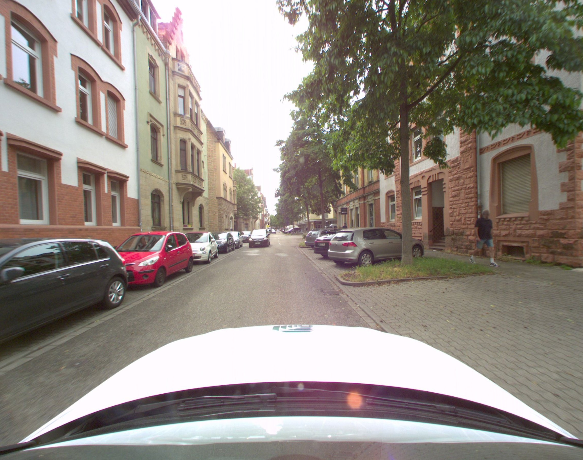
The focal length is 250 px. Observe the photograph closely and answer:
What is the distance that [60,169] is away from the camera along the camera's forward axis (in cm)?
760

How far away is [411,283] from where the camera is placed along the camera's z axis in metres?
6.24

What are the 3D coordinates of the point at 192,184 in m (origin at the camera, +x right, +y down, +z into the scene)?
(-6.62, -2.99, 16.44)

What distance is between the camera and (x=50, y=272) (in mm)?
3605

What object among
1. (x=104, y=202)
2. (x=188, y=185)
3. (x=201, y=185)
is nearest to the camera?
(x=104, y=202)

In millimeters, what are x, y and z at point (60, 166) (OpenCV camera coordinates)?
(-7197, -1949, 7660)

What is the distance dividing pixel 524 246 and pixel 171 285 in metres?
11.4

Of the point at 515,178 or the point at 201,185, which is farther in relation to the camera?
the point at 201,185

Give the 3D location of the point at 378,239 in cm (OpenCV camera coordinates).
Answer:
(323, 35, 928)

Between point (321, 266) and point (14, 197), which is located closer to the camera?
point (14, 197)

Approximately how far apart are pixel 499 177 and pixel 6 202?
15.4 meters

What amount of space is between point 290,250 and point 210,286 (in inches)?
444

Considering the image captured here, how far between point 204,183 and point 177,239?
15790mm

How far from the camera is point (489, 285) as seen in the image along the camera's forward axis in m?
5.73

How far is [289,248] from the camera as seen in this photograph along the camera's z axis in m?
19.3

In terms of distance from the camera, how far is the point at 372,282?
6.61 meters

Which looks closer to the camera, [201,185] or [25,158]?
[25,158]

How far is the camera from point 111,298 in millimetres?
4902

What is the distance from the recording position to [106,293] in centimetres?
470

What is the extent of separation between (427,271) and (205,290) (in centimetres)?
614

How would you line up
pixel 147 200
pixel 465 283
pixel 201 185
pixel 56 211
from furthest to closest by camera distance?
pixel 201 185 > pixel 147 200 > pixel 56 211 > pixel 465 283

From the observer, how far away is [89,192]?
931 cm

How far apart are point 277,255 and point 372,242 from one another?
259 inches
